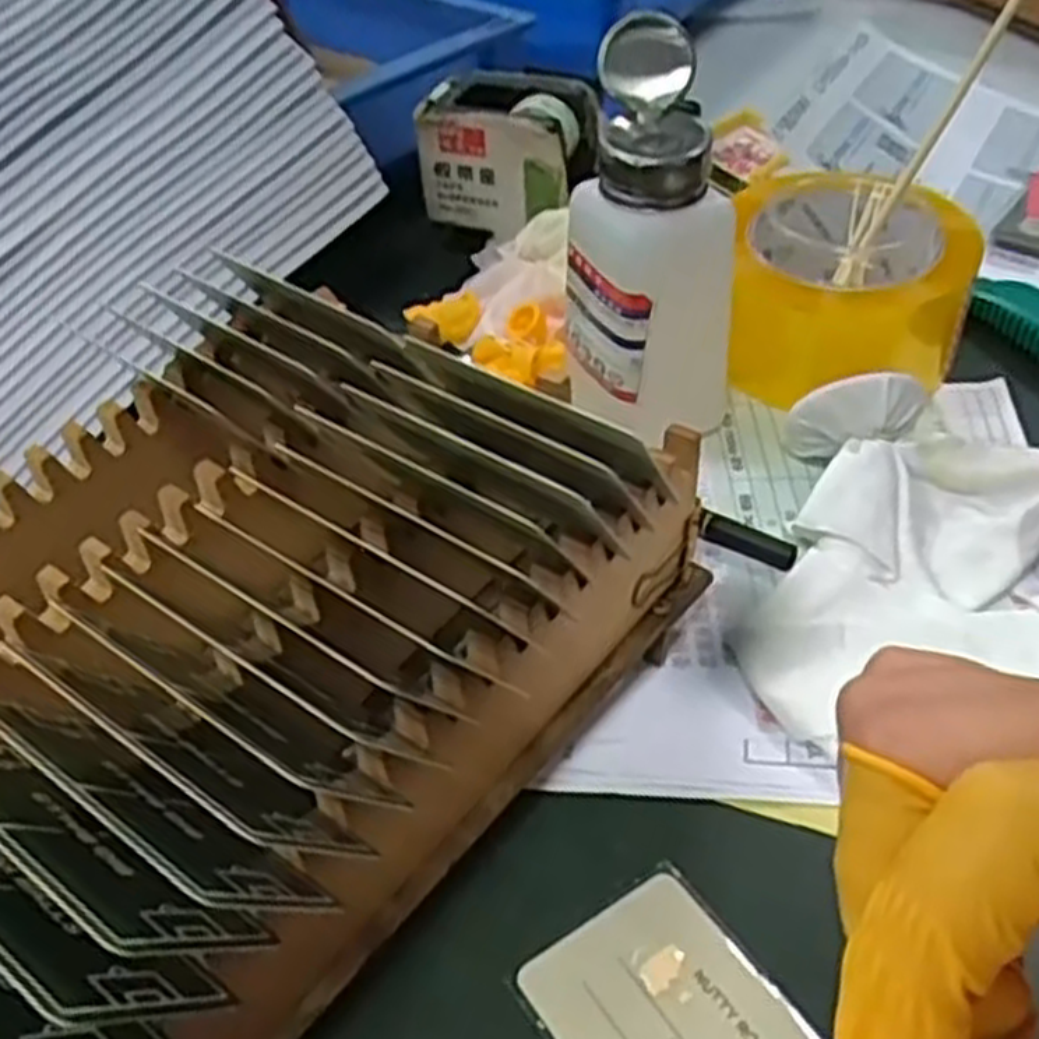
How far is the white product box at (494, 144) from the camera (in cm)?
54.6
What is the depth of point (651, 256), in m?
0.379
